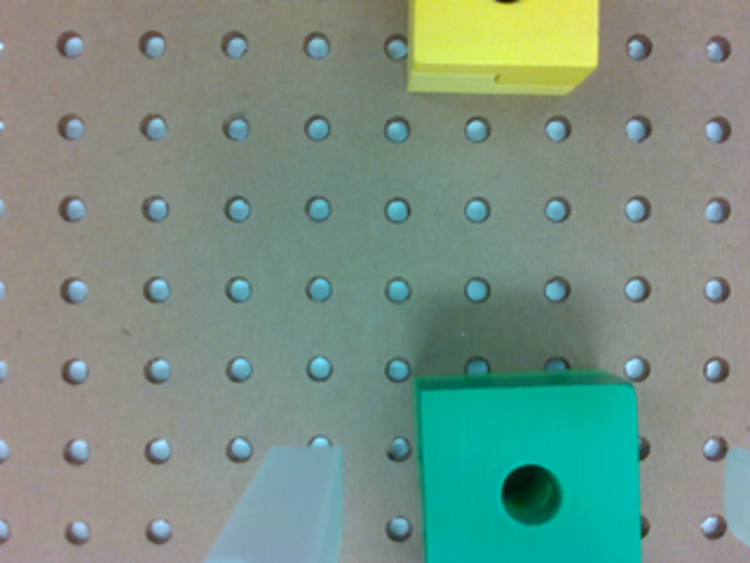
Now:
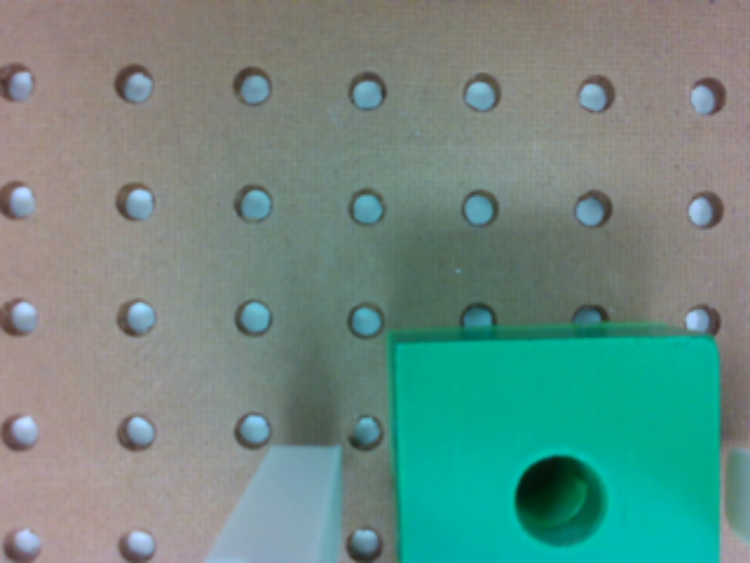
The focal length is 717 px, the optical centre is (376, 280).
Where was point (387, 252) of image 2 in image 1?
[413, 321]
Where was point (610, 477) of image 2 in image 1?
[564, 479]
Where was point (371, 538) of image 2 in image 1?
[404, 524]
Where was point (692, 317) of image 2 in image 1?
[630, 365]
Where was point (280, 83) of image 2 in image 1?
[337, 206]
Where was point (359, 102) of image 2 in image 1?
[392, 216]
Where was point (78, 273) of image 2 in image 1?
[199, 339]
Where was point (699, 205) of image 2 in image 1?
[633, 285]
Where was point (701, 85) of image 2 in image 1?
[634, 200]
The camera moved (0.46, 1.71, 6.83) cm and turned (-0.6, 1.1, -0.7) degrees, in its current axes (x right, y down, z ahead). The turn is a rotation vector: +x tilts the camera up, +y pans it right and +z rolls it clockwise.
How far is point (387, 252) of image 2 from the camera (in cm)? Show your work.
Same point in image 1: (413, 321)
Lens distortion: small
Corrected for the turn = (413, 321) rotated by (0.6, -1.1, 0.7) degrees = (399, 314)
Parallax in y = 314 - 252 = 62 px
Pixels from centre = 314 - 280 = 34 px
Depth = (focal length × move down - pixels from centre × move ahead) / parallax = (717 × 1.71 - 34 × 6.83) / 62 = (1226.07 - 232.22) / 62 = 993.85 / 62 = 16.0 cm
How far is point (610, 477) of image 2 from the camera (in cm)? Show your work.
Same point in image 1: (564, 479)
Lens distortion: small
Corrected for the turn = (564, 479) rotated by (0.6, -1.1, 0.7) degrees = (546, 472)
Parallax in x = 546 - 610 = -64 px
Pixels from centre = 546 - 376 = 170 px
Depth = (focal length × move right - pixels from centre × move ahead) / parallax = (717 × 0.46 - 170 × 6.83) / (-64) = (329.82 - 1161.1) / (-64) = -831.28 / (-64) = 13.0 cm
